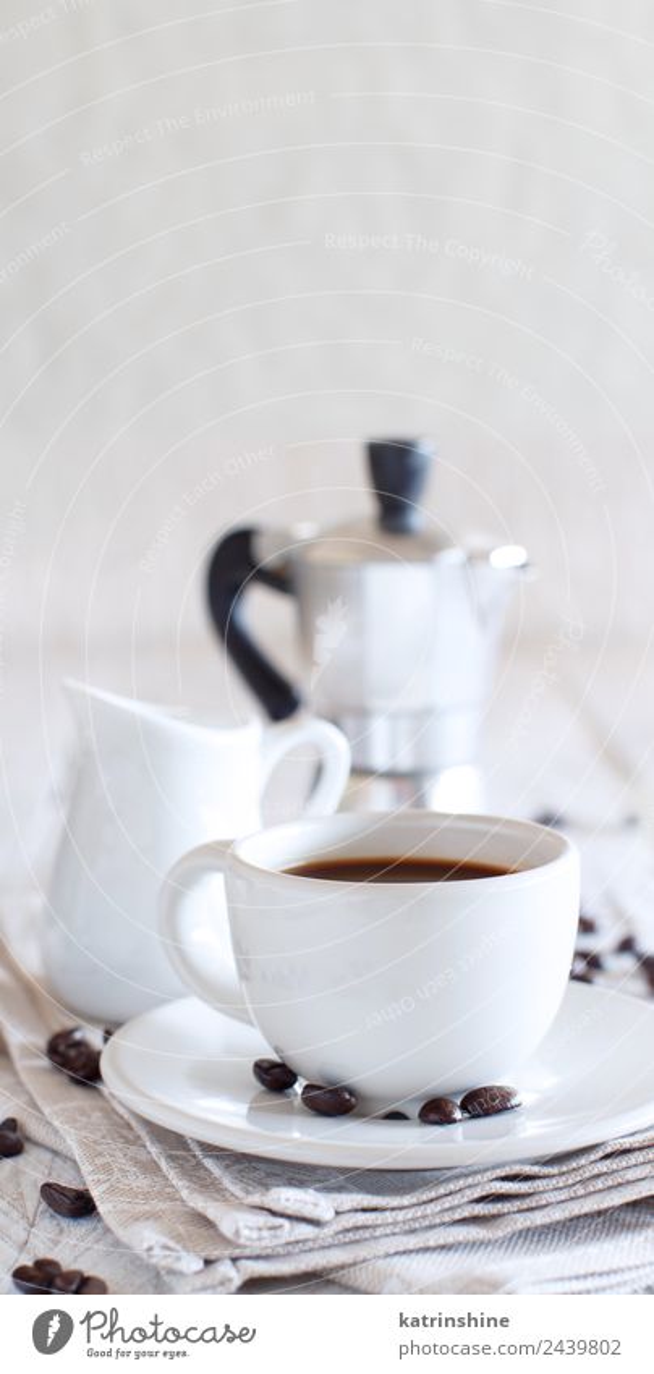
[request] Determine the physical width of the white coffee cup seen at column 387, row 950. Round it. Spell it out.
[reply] Seven centimetres.
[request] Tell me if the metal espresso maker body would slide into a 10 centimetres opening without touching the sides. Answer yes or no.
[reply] No.
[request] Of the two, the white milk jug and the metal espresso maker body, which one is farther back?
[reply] The metal espresso maker body.
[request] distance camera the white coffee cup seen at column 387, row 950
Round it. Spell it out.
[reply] Fifty-five centimetres.
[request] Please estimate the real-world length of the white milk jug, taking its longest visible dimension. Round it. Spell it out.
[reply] Ten centimetres.
